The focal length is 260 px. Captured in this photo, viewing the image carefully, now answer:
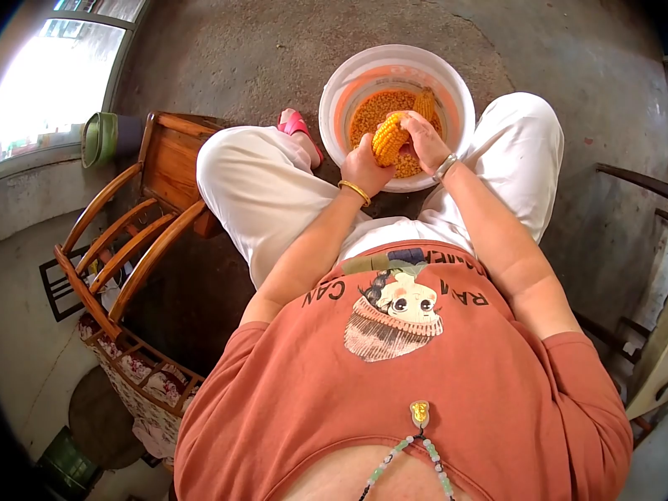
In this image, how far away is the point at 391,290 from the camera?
0.874 ft

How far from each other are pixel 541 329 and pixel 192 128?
0.80 metres

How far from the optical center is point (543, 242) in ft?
2.43

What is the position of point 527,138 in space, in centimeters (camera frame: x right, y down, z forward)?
(27.6, -16.9, 27.0)

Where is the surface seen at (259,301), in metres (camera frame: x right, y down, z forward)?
(-0.106, 0.070, 0.347)

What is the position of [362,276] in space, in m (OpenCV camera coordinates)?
(0.032, 0.029, 0.290)

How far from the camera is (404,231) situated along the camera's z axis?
371 millimetres

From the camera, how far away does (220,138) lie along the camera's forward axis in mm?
368

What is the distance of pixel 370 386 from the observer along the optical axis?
0.18 meters

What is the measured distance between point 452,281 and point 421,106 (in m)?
0.50

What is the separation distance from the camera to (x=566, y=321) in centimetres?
18.8

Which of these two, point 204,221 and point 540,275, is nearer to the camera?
point 540,275

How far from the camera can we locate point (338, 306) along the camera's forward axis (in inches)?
10.51

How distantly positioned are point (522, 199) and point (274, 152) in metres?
0.42

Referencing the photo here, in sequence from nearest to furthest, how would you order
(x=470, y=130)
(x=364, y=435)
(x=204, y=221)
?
(x=364, y=435) → (x=470, y=130) → (x=204, y=221)

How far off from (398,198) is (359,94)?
0.36 meters

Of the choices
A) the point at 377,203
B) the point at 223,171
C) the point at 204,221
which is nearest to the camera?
the point at 223,171

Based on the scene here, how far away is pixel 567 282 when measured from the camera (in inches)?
29.14

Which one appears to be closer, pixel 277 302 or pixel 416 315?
pixel 416 315

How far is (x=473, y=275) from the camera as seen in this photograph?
0.942 ft

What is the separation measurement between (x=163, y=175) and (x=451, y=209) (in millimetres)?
752

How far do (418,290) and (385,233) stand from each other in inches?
5.66
